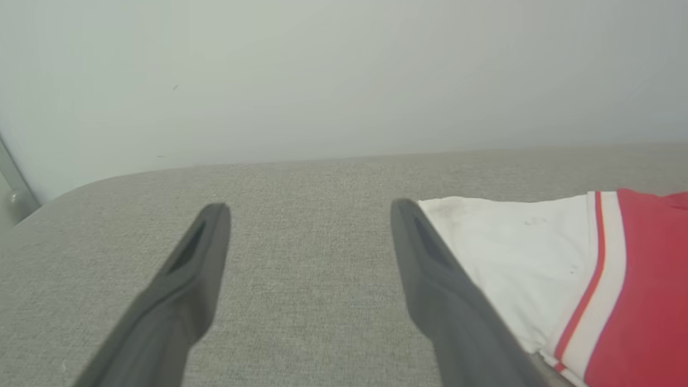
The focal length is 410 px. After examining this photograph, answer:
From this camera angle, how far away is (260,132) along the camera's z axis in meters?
0.605

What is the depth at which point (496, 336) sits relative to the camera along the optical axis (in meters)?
0.067

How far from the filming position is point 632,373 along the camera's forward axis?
171mm

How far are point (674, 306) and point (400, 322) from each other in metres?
0.130

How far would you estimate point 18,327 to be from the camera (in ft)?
0.820

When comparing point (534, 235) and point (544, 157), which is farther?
point (544, 157)

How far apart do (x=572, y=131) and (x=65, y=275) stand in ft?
2.001

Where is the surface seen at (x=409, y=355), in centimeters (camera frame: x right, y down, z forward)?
(3.2, 8.1, 20.5)

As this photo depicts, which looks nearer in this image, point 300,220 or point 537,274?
point 537,274

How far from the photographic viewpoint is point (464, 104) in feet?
1.833

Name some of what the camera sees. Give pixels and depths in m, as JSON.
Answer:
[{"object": "pale wall", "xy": [340, 22], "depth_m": 0.515}]

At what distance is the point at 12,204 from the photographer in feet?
2.172

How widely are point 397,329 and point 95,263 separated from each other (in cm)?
23.2

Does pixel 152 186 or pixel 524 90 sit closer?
pixel 152 186

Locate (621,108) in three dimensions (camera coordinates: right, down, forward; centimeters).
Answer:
(37.0, -11.4, 54.7)

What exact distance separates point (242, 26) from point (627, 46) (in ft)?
1.610

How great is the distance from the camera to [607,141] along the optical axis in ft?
1.875

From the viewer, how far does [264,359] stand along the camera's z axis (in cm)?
21.1
